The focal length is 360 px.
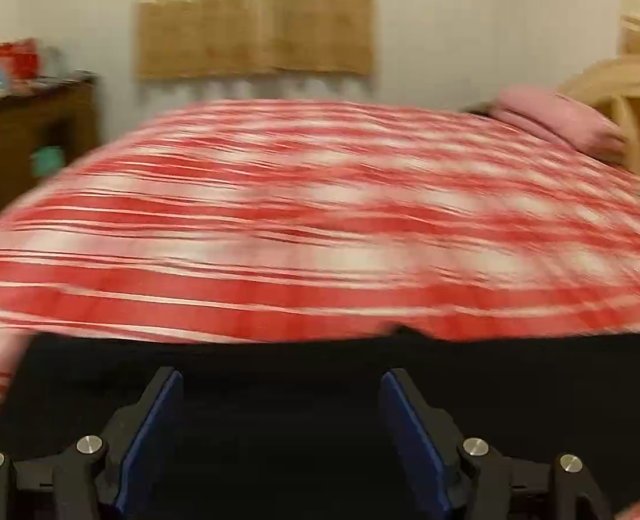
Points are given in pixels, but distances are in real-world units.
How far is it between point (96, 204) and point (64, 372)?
272 mm

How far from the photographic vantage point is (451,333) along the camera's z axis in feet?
0.831

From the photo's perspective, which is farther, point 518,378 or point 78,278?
point 78,278

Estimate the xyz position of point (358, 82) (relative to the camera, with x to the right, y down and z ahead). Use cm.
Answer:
(27.5, -114.7, 212.0)

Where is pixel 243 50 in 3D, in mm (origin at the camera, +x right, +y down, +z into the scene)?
(-426, -1283, 1891)

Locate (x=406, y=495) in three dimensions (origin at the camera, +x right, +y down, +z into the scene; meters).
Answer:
(0.044, 0.108, 0.138)

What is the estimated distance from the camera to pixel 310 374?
196mm

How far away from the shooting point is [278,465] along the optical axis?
14.7cm

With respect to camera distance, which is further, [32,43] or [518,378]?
[32,43]

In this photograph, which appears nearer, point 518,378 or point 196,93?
point 518,378

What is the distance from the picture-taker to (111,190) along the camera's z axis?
1.352 ft

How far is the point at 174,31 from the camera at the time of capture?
1.774 metres

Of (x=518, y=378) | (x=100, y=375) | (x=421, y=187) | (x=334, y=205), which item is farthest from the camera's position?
(x=421, y=187)

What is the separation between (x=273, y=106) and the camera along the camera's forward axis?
3.792 feet

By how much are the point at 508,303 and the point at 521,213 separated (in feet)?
0.820

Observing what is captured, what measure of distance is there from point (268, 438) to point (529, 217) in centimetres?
47.6

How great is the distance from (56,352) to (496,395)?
27.9cm

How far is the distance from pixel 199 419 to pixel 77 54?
8.950 feet

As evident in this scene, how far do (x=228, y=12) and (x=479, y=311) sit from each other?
223.6 centimetres

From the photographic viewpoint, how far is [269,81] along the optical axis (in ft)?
6.853

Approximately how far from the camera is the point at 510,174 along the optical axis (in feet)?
2.091

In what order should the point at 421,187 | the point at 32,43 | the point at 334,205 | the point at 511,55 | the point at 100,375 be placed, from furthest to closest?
the point at 511,55 → the point at 32,43 → the point at 421,187 → the point at 334,205 → the point at 100,375

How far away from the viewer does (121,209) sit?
0.372 meters
